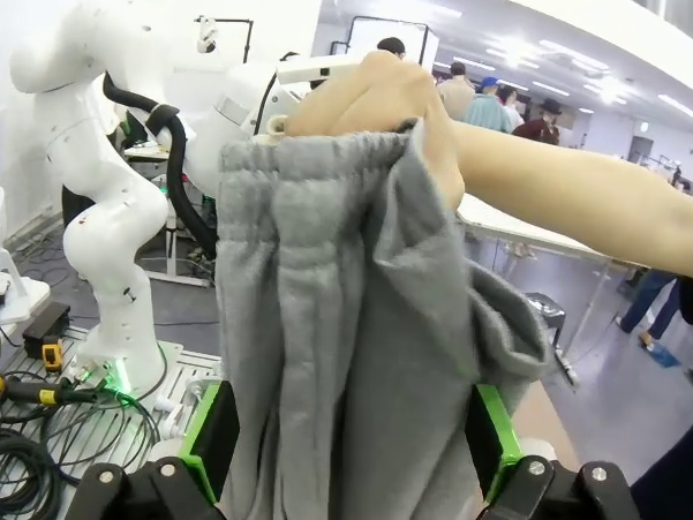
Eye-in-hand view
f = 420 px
What distance separates point x=632, y=29 from point x=202, y=340?
[A] 4.84m
[B] 2.99m
A
Can you tell how much farther the camera is from point x=238, y=42 than from point x=39, y=366?
[A] 1.50m
[B] 0.75m
[C] 2.96m
[D] 0.38m
A
Measure point x=143, y=87 to point x=238, y=42, straight line.
[A] 4.30m
[B] 8.88m
[C] 2.08m
C
Could you work out the distance between point x=665, y=393 and point x=39, y=366?
[A] 3.30m
[B] 0.45m
[C] 0.87m
[D] 1.70m
A
Can you tell how far point x=202, y=340 is from the camera?
[A] 0.95m
[B] 3.15m
[C] 1.42m
[D] 2.11m
D
